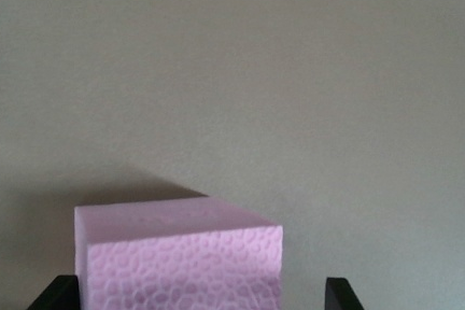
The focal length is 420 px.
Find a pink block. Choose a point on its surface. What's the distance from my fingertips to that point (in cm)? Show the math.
Where the fingertips would meet: pixel (202, 301), depth ~ 16.4 cm
Pink block: pixel (178, 273), depth ~ 12.1 cm
Forward = object depth - fingertip depth = 12.1 - 16.4 = -4.3 cm
Right of the fingertips ~ -0.4 cm
Down from the fingertips ~ -2.4 cm
Distance = sqrt(forward**2 + right**2 + down**2) = sqrt((-4.3)**2 + (-0.4)**2 + (-2.4)**2) = 4.9 cm
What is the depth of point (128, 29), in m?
0.173
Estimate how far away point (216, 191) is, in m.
0.192
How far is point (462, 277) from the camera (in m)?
0.261
